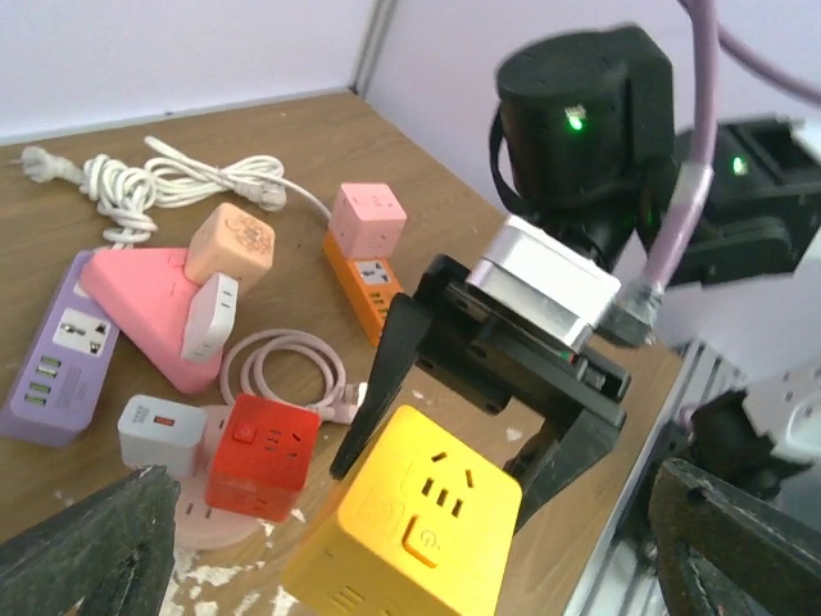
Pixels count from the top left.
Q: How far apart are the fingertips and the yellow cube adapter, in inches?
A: 2.9
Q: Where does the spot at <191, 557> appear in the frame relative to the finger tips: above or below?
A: below
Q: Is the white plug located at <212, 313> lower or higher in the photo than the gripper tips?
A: higher
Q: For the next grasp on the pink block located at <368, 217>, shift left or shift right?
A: left
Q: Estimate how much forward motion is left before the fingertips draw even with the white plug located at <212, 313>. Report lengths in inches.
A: 10.4
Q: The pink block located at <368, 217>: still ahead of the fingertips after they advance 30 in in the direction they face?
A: no
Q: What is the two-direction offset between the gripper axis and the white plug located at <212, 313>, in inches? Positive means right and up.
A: (-5.8, -3.5)
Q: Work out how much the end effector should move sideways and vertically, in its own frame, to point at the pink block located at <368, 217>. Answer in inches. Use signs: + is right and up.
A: (-1.7, -2.4)
